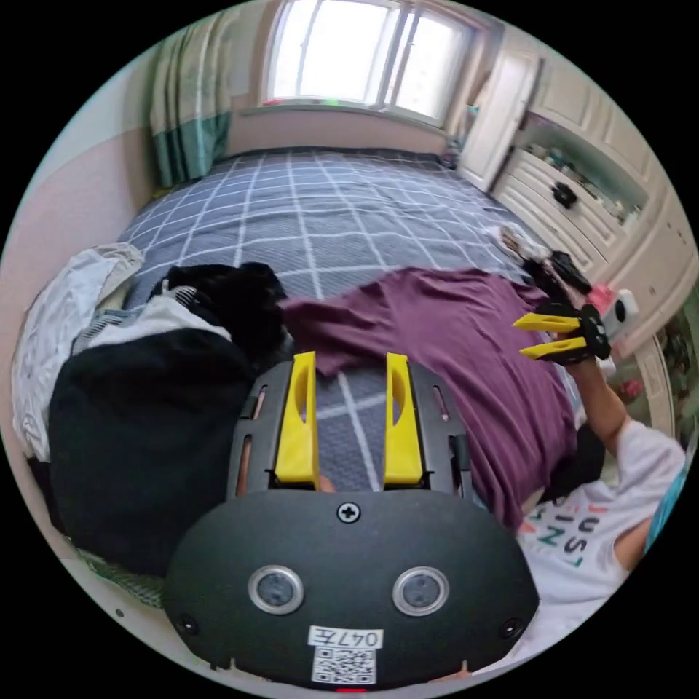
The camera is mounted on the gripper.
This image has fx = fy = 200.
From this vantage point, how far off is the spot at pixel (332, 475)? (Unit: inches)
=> ~10.6 in.
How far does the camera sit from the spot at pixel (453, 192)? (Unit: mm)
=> ~997 mm.
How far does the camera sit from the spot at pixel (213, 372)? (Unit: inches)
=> ~8.4 in.
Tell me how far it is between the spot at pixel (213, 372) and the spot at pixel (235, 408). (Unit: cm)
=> ~5.1 cm.
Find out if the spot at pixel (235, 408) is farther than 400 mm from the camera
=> No.
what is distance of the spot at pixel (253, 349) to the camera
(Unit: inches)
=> ~12.4 in.
